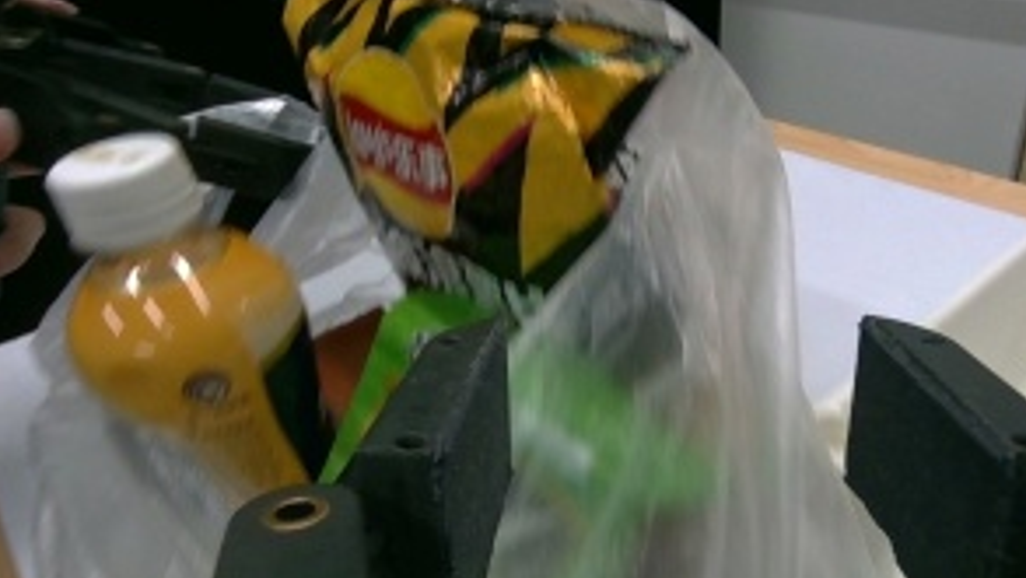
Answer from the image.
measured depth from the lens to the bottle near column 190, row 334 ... 19.1 centimeters
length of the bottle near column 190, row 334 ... 9.5 centimeters
